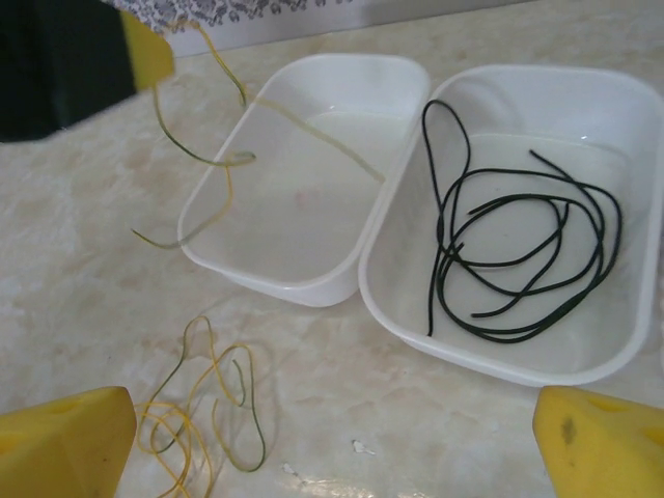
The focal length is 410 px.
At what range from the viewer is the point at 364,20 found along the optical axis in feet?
1.681

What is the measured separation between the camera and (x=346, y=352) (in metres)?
0.311

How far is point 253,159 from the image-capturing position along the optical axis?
0.398 m

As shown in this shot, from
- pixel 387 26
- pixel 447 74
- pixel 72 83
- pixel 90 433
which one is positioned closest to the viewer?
pixel 90 433

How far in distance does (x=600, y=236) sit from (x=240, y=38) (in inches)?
19.84

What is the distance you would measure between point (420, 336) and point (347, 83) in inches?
11.15

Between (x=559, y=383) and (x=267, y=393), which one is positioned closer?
(x=559, y=383)

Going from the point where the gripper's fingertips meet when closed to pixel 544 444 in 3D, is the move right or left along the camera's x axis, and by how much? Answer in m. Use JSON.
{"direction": "right", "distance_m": 0.047}

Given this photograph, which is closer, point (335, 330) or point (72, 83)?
point (72, 83)

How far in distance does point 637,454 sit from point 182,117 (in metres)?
0.555

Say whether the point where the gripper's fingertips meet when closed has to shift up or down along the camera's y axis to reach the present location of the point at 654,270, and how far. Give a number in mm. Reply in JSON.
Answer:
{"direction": "up", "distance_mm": 26}

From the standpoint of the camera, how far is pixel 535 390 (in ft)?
0.869

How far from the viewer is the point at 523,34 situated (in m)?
0.439

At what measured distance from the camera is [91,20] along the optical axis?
167 mm

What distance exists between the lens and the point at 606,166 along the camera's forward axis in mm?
327

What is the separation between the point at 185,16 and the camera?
542mm

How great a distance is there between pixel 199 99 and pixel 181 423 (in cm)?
40.2

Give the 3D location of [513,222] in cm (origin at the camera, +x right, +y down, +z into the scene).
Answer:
(14.5, -2.5, 32.7)

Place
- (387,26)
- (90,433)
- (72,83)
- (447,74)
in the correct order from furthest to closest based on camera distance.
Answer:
1. (387,26)
2. (447,74)
3. (72,83)
4. (90,433)

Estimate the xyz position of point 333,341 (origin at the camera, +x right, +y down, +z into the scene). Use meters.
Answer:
(0.001, 0.069, 0.317)

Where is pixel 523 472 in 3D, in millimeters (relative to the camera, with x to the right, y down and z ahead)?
(116, 133, 245)

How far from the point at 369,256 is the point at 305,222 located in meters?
0.122

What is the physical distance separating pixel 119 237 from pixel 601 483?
1.516 feet

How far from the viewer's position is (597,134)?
33.2 cm

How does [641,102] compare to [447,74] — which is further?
[447,74]

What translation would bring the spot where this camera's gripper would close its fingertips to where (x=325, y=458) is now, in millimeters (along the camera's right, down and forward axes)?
(-5, 104, 183)

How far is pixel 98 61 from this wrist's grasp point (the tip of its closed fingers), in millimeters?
173
